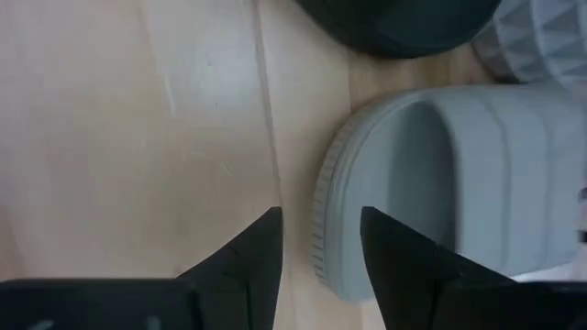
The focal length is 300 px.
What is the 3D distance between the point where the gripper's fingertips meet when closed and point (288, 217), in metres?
0.036

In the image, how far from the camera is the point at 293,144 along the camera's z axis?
0.137m

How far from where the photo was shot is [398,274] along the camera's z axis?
0.249ft

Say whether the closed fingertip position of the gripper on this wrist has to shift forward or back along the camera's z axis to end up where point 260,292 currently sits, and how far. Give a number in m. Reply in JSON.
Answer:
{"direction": "back", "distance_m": 0.041}

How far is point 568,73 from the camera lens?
167 millimetres

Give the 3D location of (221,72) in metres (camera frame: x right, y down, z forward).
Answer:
(-0.029, -0.037, 0.117)

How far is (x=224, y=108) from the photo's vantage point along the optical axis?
119mm

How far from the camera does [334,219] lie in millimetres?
127

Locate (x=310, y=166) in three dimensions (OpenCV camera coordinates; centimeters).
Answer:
(0.8, 0.0, 14.3)

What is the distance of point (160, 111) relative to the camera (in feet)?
0.355

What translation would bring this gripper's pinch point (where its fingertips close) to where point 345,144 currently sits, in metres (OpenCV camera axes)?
(0.012, -0.028, 0.025)

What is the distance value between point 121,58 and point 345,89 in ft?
0.315

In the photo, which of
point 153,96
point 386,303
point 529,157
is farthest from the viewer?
point 529,157

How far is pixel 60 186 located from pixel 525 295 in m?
0.123

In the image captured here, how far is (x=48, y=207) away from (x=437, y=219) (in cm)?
15.5

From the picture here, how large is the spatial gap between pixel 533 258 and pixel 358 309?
93 millimetres

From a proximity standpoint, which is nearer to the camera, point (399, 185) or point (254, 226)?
point (254, 226)

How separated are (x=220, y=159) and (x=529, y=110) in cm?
14.2

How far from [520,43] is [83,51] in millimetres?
210

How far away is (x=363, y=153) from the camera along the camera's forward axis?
5.23 inches

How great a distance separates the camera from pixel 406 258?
71 mm

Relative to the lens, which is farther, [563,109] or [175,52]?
[563,109]

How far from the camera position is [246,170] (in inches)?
5.03

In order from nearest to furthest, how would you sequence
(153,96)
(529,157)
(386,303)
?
(386,303), (153,96), (529,157)

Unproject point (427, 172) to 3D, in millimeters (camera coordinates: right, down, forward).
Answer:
(63, 3, 141)

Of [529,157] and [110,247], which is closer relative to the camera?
[110,247]

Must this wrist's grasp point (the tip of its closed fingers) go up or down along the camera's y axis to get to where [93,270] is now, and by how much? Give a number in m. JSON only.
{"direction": "down", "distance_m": 0.019}
